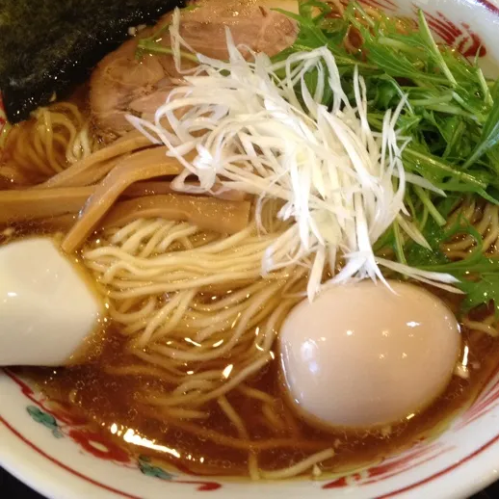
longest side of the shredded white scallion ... 112 millimeters
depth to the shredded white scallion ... 266 millimeters
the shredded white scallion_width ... 64 millimeters
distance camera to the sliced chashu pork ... 310 millimeters
